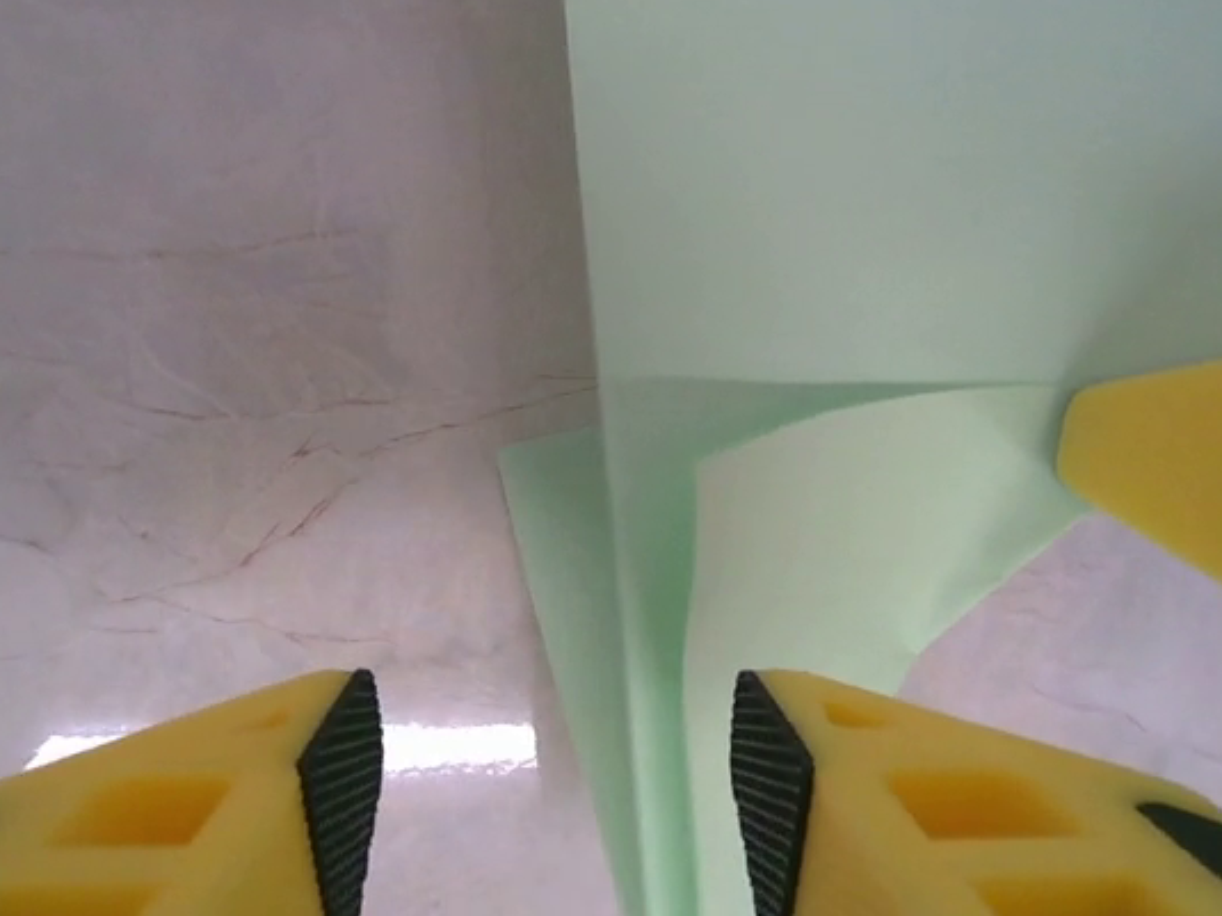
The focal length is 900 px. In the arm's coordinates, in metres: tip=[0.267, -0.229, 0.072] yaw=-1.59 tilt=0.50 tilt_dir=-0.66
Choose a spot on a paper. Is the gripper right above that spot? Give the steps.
Paper: at (857, 528)
Where the gripper would land: (447, 577)
Gap right in the picture ≈ 0.072 m
Gap up in the picture ≈ 0.004 m
Picture right, in the arm's axes = (cos(yaw), sin(yaw)) = (cos(-1.59), sin(-1.59)) = (-0.019, -1.000)
Picture up, in the arm's axes = (-sin(yaw), cos(yaw)) = (1.000, -0.019)
Move = gap right × picture right + gap up × picture up = 0.072 × (-0.019, -1.000) + 0.004 × (1.000, -0.019) = (0.003, -0.072) m
Target = tip + move = (0.267, -0.229) + (0.003, -0.072) = (0.270, -0.301) m
Distance to move = √(0.003² + (-0.072)²) = 0.072 m
Lined up (within 0.02 m)? 0.072 ≥ 0.02, so no
